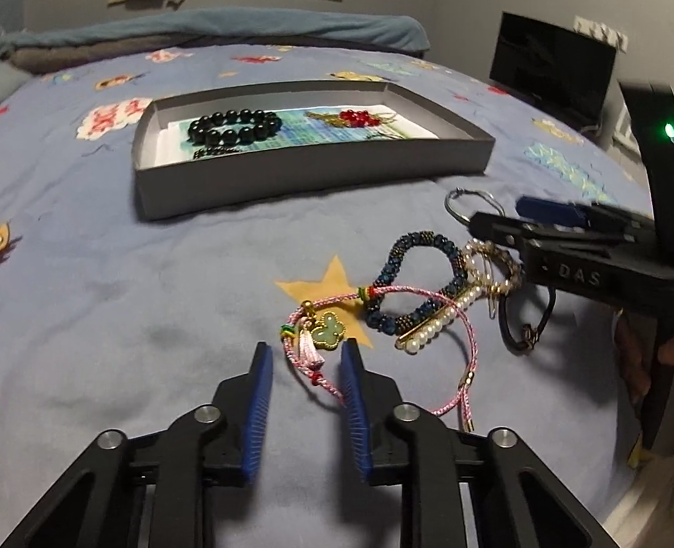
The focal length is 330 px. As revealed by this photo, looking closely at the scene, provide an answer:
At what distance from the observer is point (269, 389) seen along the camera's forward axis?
106 millimetres

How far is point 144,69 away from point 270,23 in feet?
2.00

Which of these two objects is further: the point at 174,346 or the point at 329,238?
the point at 329,238

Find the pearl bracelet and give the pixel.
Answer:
[435, 325]

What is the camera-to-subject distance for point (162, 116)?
0.933ft

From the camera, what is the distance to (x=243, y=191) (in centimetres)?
19.2

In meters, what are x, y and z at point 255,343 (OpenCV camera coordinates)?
(-0.033, 0.028, 0.127)

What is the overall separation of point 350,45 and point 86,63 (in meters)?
0.96

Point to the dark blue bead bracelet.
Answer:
(414, 282)

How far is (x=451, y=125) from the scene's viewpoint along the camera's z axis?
1.012 ft

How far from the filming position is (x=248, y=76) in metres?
0.50

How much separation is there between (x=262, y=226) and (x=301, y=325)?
0.07m

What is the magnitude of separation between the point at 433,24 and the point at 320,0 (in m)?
0.85

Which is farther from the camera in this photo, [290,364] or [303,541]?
[290,364]

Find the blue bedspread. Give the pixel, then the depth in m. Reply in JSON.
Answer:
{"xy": [96, 335], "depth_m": 0.108}

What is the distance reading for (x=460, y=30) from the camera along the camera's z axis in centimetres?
164.0

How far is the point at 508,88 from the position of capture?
4.611 feet

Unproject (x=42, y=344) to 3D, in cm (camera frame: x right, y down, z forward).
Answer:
(-12.4, 3.1, 9.5)

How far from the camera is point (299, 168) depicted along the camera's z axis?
198mm

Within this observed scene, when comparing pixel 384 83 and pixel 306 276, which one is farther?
pixel 384 83

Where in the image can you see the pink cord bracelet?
(323,330)
